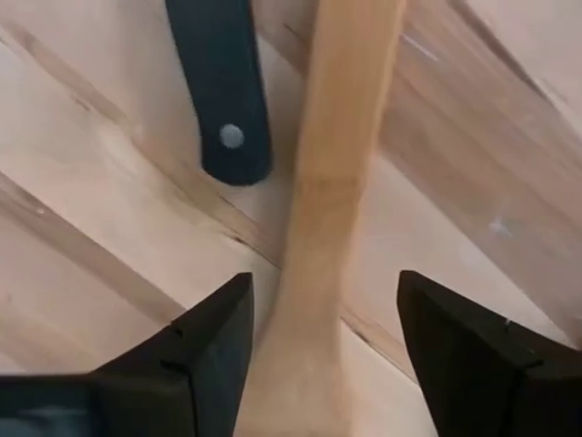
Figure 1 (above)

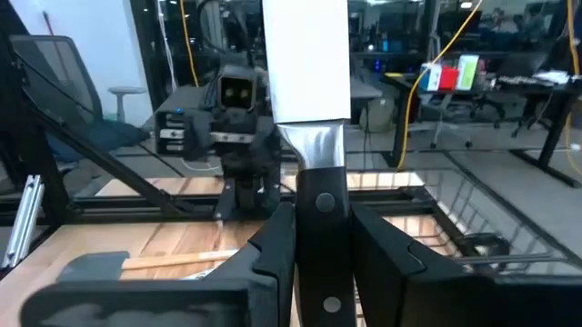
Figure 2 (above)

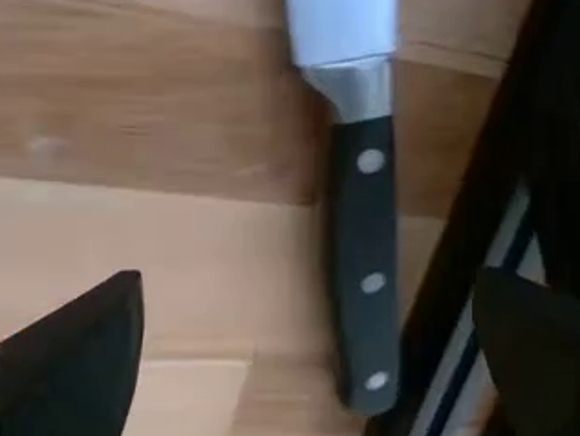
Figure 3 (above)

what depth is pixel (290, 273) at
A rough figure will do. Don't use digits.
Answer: Twenty centimetres
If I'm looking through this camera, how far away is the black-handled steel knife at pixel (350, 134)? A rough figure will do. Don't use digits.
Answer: Sixteen centimetres
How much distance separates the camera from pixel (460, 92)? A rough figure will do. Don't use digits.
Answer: Eighteen centimetres
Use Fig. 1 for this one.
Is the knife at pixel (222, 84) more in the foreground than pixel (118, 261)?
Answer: Yes
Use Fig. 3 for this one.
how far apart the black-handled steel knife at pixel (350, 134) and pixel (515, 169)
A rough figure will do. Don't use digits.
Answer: Six centimetres
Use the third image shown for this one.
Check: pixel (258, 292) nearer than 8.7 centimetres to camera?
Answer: No
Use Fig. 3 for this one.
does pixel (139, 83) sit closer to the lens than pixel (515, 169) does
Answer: Yes
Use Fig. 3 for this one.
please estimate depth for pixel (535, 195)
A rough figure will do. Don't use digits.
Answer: Eighteen centimetres
